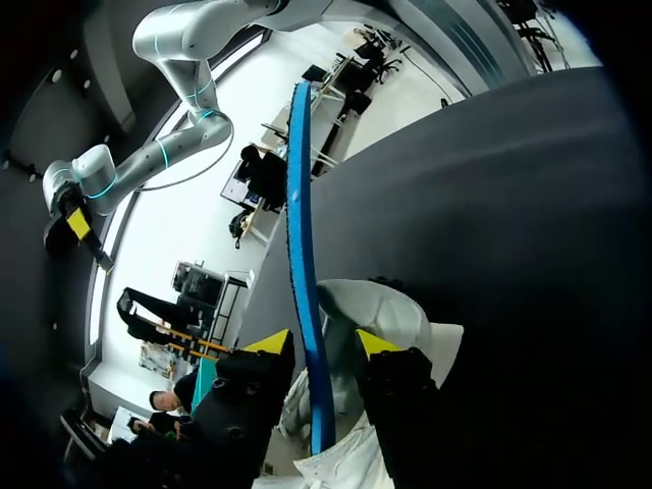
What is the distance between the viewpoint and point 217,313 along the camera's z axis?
225.9cm

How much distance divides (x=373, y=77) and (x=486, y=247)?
4458mm

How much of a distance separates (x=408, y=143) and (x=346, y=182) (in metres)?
0.176

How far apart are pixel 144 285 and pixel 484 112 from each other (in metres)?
3.434

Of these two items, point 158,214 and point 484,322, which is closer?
point 484,322

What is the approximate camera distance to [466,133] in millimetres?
206

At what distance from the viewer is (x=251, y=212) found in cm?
266.9

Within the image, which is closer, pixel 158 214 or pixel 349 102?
pixel 158 214

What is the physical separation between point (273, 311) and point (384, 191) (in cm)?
39.7

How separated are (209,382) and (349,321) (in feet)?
1.663

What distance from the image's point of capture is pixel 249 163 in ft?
6.050

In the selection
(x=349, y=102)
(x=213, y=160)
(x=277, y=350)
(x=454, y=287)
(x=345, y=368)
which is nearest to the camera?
(x=277, y=350)

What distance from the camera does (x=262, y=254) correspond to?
9.937 feet

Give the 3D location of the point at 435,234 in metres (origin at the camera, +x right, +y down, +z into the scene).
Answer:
(0.119, -0.016, 0.209)

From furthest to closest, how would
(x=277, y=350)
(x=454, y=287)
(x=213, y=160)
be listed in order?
(x=213, y=160) → (x=454, y=287) → (x=277, y=350)

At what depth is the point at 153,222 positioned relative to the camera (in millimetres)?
2256

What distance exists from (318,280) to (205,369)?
1.364 feet

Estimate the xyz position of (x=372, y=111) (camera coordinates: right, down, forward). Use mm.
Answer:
(703, -2023, 2629)

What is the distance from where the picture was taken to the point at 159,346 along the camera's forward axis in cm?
226.0

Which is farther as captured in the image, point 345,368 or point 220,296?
point 220,296

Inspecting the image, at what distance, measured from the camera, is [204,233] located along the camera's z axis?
261.3 cm

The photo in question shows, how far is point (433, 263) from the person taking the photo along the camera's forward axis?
0.198 meters

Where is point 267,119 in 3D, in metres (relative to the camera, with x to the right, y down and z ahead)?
(-0.928, -2.123, 2.968)
